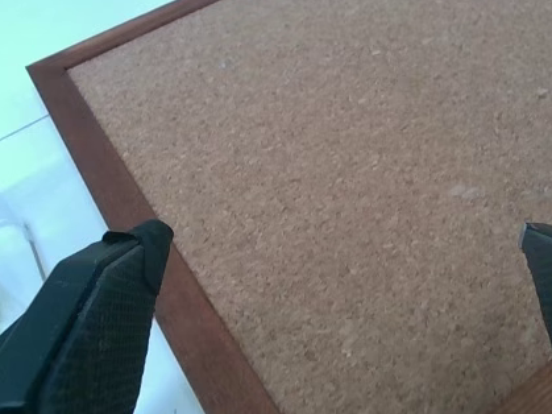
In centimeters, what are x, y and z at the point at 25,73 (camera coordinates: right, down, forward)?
(-14.9, -8.0, 31.2)

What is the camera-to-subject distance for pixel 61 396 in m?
0.063

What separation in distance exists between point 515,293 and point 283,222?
81 millimetres

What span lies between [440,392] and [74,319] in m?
0.108

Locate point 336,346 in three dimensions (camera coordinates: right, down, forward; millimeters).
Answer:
(18, 42, 156)

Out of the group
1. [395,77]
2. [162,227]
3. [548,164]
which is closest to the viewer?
[162,227]

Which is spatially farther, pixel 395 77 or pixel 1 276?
pixel 395 77

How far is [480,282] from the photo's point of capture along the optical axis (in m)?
0.159

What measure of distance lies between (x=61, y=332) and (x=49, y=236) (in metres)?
0.165

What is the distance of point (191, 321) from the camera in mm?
170

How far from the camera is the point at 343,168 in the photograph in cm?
20.2

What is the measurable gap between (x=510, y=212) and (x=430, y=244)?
3.1 centimetres

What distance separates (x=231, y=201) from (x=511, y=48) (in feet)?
0.483

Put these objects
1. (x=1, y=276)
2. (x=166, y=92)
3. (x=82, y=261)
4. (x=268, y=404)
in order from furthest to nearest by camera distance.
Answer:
(x=166, y=92), (x=1, y=276), (x=268, y=404), (x=82, y=261)

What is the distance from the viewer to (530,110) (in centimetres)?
20.3

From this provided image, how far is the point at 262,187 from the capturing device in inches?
8.00

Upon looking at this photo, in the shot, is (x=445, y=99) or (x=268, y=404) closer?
(x=268, y=404)

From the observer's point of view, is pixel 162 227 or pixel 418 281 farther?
pixel 418 281

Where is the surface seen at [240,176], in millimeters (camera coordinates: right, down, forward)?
(-14, -12, 210)

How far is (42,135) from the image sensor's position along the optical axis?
268 millimetres

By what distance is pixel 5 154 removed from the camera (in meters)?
0.263

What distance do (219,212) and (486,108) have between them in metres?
0.117

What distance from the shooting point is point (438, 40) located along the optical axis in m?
0.244
